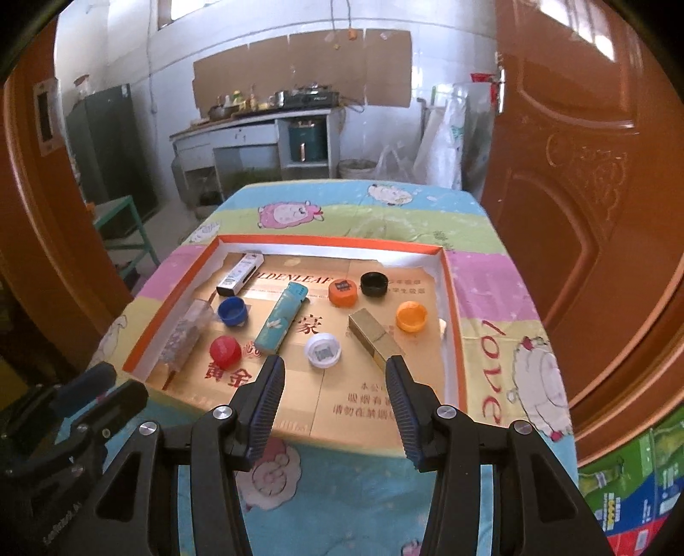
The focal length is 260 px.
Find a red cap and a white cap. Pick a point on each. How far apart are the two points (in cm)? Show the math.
Red cap: pixel (224, 350), depth ≈ 22.3 cm
White cap: pixel (321, 350), depth ≈ 22.3 cm
Offset across the image ≈ 9.0 cm
Depth offset = 22.3 − 22.3 = 0.0 cm
Total distance = √(offset across the image² + depth offset²) = √(9.0² + 0.0²) = 9.0 cm
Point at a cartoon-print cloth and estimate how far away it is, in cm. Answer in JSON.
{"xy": [312, 501], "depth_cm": 14.1}
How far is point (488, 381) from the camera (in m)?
0.201
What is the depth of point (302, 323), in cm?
25.5
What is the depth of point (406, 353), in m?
0.226
